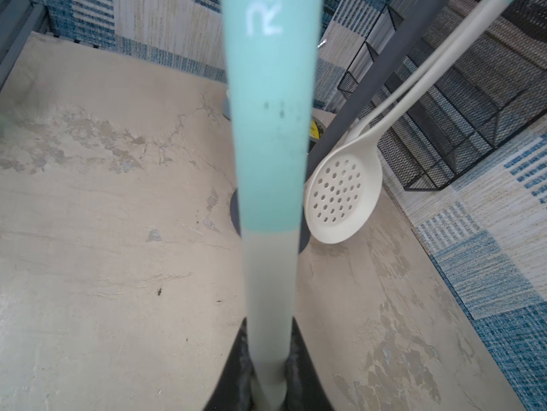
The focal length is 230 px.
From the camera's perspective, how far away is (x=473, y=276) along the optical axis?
475 mm

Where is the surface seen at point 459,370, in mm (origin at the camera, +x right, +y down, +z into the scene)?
(291, 240, 370)

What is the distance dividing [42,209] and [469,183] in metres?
0.696

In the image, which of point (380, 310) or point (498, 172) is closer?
point (380, 310)

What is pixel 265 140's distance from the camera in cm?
4.2

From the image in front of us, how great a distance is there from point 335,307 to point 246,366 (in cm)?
29.6

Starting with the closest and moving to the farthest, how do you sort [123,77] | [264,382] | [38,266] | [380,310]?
[264,382]
[38,266]
[380,310]
[123,77]

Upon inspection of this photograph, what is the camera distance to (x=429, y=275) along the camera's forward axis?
0.471 meters

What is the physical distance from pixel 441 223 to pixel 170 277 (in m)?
0.559

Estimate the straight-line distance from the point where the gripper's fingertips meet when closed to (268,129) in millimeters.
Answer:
83

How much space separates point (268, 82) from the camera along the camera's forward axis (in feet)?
0.123

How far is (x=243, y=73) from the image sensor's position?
0.038 m

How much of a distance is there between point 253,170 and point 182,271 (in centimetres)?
26.1

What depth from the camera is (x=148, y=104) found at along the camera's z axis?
0.396 metres

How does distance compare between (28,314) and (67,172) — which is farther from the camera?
(67,172)

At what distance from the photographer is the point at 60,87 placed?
1.099 feet

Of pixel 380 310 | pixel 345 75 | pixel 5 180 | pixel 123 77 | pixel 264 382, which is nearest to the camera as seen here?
pixel 264 382

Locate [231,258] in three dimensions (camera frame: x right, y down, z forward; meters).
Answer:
(-0.056, 0.066, 0.306)

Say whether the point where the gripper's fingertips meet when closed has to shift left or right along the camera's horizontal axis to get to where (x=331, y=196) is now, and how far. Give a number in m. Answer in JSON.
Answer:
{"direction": "right", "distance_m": 0.064}

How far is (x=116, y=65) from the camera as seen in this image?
0.414 m

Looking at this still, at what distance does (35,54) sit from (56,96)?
0.319ft

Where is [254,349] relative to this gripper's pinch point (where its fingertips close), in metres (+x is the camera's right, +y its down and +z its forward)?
(-0.004, -0.010, -0.027)

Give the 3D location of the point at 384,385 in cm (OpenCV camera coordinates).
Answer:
(14.2, 21.5, 30.2)

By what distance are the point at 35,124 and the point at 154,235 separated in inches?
8.20

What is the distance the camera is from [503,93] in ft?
1.443

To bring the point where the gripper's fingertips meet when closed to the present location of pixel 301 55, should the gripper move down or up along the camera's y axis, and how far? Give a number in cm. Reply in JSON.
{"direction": "up", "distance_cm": 7.2}

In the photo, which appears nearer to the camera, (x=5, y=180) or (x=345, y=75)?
(x=5, y=180)
